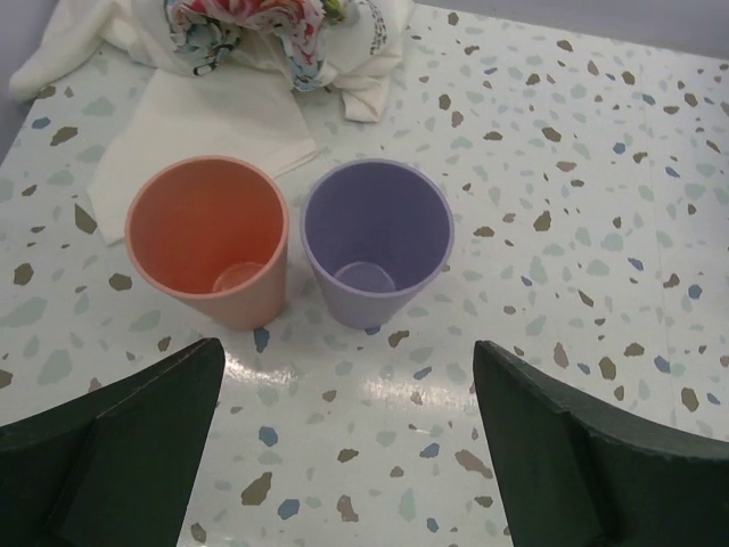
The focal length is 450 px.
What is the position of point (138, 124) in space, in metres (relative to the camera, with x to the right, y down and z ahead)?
(-0.205, -0.134, 0.387)

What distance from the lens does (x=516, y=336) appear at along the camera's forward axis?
1.203 ft

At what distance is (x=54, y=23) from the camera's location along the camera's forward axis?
42.8cm

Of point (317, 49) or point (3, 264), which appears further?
point (3, 264)

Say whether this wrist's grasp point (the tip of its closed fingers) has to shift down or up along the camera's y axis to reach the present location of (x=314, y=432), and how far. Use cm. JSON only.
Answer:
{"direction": "down", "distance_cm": 9.0}

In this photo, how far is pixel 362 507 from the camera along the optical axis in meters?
0.313

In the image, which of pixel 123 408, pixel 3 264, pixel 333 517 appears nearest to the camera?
pixel 123 408

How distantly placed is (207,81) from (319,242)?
0.721ft

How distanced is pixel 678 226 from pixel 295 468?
1.334 ft

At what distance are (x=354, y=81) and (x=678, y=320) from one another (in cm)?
36.2

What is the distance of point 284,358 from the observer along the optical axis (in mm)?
344

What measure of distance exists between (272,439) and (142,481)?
0.795 ft

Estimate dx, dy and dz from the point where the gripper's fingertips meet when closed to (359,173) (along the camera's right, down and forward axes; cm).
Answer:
(0.1, -8.7, 12.0)

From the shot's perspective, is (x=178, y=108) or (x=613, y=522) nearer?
(x=613, y=522)

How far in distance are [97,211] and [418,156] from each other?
0.930 ft

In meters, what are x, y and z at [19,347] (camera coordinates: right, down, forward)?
(-0.264, 0.052, 0.330)

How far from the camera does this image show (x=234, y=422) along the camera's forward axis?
1.066 ft

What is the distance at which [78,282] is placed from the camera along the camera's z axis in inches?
13.81

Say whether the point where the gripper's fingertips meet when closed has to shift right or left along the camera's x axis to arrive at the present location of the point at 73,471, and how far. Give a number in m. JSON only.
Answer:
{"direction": "left", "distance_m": 0.041}

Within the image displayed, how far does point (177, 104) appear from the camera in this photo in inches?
15.50

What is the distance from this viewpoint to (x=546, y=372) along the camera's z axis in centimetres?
35.9

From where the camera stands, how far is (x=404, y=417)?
33.7cm

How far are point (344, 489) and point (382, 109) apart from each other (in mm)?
330

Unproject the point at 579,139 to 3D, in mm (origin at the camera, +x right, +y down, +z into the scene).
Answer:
(209, -139, 445)

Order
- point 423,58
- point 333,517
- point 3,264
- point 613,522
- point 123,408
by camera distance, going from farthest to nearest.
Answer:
1. point 423,58
2. point 3,264
3. point 333,517
4. point 123,408
5. point 613,522

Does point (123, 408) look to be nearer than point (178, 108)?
Yes

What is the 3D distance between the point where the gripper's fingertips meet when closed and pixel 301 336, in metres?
0.209
